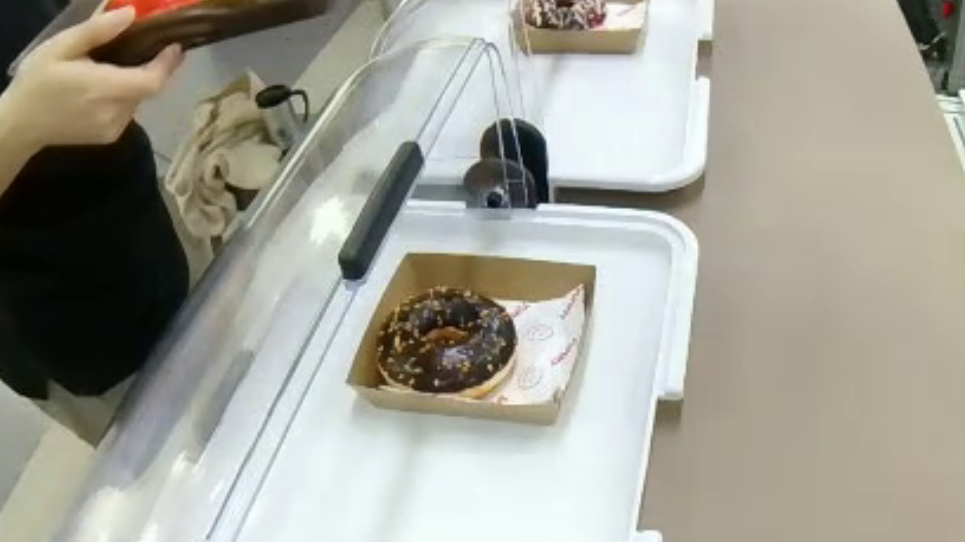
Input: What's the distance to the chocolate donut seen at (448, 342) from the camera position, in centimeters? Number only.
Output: 56.0
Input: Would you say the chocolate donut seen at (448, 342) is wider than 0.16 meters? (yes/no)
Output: No
